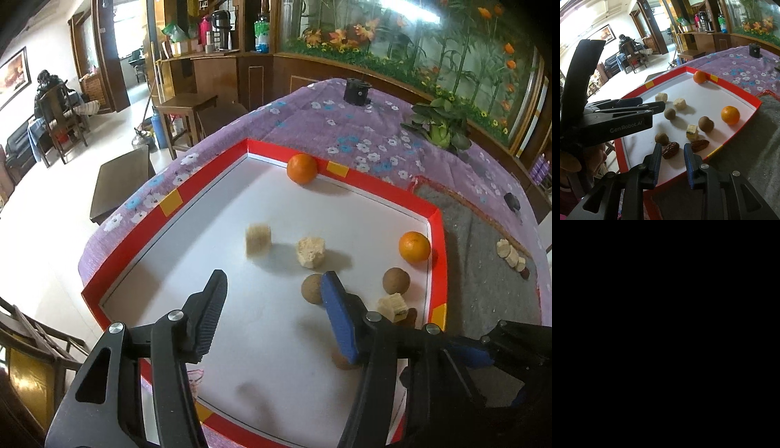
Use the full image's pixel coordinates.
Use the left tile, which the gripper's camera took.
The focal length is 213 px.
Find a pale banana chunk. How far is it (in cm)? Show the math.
Position in the image: (258, 239)
Edge pixels: (244, 241), (271, 241)
Size in pixels = 271 - 244 = 27 px
True size: about 2.1 cm
Depth = focal length * true size / size in pixels = 213 * 2.1 / 27 = 16.6 cm
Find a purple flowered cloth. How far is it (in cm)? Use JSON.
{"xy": [363, 121], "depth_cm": 38.4}
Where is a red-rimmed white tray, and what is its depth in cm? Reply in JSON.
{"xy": [165, 207], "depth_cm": 18.5}
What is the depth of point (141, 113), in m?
2.15
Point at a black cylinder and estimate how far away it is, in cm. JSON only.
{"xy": [358, 92], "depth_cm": 42.2}
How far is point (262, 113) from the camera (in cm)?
35.0
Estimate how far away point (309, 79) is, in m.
1.14
